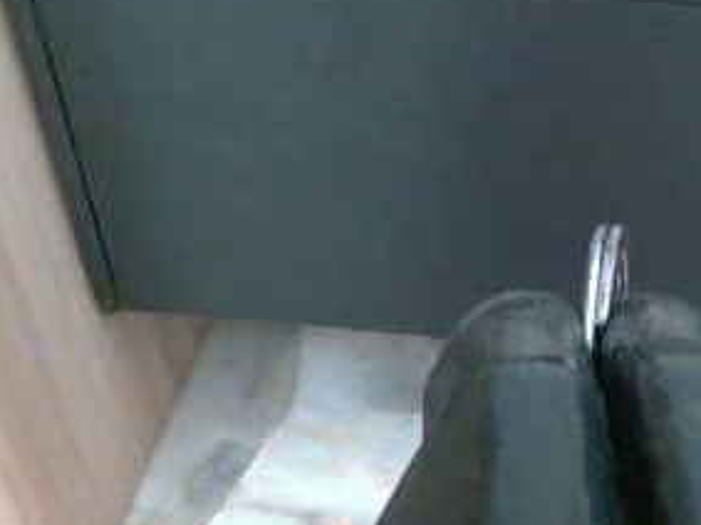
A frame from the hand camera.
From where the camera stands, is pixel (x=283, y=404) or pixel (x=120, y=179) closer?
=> pixel (x=120, y=179)
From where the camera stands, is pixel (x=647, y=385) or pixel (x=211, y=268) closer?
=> pixel (x=647, y=385)
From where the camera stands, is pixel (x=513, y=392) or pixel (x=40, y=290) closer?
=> pixel (x=513, y=392)
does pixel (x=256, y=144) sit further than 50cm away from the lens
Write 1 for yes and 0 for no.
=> 1
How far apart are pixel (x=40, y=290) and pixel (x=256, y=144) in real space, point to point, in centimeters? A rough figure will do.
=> about 21cm
